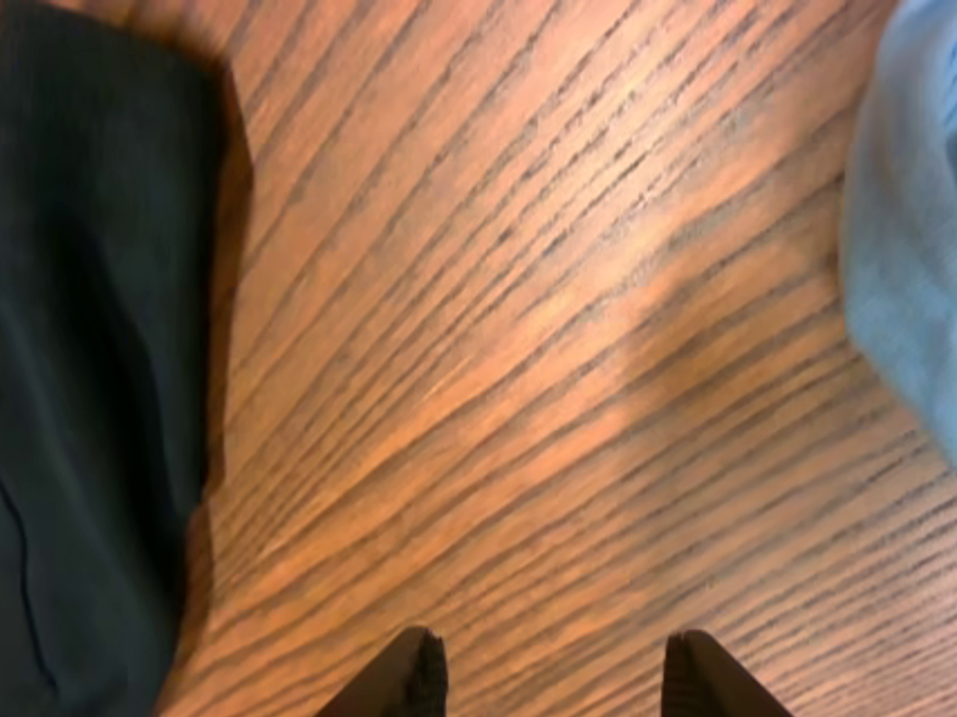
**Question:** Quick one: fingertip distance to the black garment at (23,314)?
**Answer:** approx. 0.185 meters

